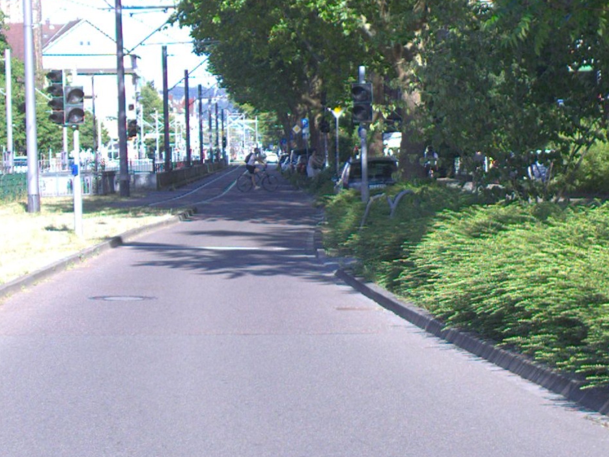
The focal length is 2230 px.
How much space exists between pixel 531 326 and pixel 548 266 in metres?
0.47

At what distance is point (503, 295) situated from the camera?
57.2ft

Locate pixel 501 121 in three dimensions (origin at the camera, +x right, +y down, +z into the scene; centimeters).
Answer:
(213, -115, 2423)

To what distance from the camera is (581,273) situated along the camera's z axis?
51.0 ft

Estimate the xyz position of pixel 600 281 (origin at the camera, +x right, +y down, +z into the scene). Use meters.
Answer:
(1.97, 0.35, 14.94)

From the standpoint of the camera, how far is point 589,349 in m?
15.2

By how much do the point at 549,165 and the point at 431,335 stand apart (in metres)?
4.40

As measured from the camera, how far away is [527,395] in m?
15.1

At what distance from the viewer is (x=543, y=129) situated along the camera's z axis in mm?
24752

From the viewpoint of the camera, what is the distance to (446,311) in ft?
69.8

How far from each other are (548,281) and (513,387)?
1038mm

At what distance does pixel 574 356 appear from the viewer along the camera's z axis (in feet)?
49.5

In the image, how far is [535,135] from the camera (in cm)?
2512

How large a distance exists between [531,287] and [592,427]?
3341 mm

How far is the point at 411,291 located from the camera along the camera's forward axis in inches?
1006

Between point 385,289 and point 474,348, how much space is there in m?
7.97

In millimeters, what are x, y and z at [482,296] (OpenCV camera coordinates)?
(1483, 568, 18687)
